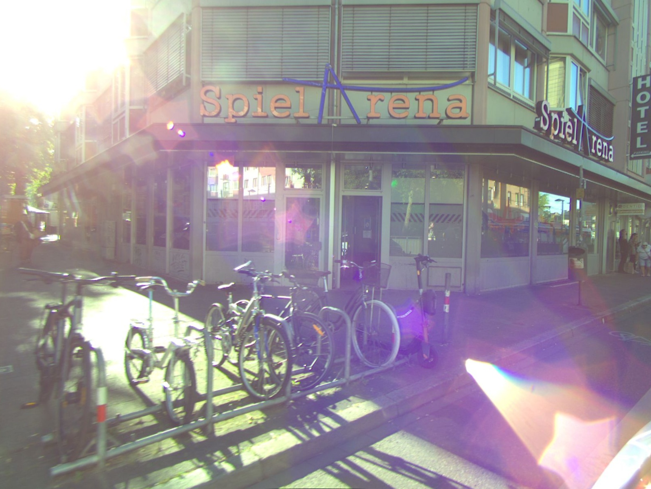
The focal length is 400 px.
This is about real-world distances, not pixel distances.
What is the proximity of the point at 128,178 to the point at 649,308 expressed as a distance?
15343mm

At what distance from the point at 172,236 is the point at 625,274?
649 inches

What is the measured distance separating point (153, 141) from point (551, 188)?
1280cm

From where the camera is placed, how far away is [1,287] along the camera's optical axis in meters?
8.39

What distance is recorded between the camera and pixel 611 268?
16975 mm

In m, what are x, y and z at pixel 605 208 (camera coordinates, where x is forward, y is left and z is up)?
(16.09, -10.99, 1.39)

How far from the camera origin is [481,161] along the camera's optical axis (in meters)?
9.46

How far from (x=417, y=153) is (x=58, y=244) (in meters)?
21.0

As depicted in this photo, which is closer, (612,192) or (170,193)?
(170,193)

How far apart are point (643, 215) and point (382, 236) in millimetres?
18165

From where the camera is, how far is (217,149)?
8780 millimetres

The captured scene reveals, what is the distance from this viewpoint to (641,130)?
1522 cm

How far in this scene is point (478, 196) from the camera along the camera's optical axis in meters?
9.45

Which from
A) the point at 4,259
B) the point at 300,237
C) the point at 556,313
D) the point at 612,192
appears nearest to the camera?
the point at 556,313

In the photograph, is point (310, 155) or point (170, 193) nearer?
point (310, 155)

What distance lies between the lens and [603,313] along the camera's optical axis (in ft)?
25.5

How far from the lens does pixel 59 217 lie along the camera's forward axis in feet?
81.6

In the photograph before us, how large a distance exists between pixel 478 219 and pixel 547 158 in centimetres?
218

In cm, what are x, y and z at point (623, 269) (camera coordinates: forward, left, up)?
(1722, -1248, -102)

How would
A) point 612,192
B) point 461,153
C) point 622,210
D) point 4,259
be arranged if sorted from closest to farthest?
point 461,153, point 4,259, point 612,192, point 622,210

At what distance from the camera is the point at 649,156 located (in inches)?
699

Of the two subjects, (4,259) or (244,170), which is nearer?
(244,170)

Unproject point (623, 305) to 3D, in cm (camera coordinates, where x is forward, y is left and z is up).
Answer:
(884, -642, -126)
